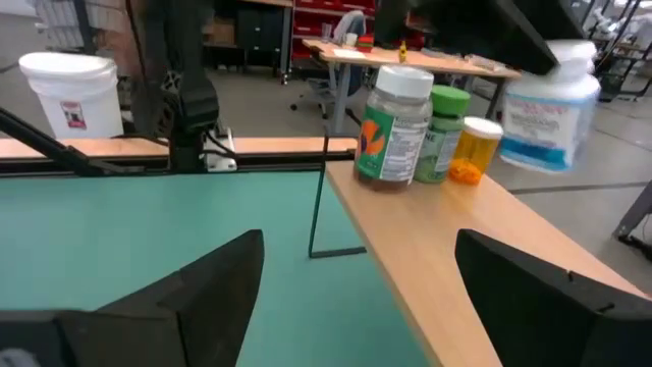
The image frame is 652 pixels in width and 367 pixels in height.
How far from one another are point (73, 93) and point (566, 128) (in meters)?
2.351

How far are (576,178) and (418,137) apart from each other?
3.408 metres

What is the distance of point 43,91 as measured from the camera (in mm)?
1855

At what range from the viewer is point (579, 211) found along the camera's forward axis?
2.439 metres

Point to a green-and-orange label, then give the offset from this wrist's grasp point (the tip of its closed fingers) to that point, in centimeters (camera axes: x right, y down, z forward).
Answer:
(392,128), offset (4.8, -6.9, 18.5)

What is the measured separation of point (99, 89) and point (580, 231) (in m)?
3.184

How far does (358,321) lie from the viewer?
1.213 feet

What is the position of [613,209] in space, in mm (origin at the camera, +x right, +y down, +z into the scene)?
(2220, 189, 2526)

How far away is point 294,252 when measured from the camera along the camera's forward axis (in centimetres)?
44.8

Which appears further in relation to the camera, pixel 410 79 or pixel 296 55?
pixel 296 55

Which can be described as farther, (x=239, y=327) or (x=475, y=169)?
(x=475, y=169)

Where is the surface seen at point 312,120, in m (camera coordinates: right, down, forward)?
(-0.148, -0.620, 3.178)

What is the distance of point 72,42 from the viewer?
2.031 m

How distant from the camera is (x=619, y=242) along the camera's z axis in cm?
215.0

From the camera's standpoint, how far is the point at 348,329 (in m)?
0.359

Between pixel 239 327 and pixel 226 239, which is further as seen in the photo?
pixel 226 239

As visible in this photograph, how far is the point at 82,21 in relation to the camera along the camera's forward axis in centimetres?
198.1

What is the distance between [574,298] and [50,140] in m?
0.615
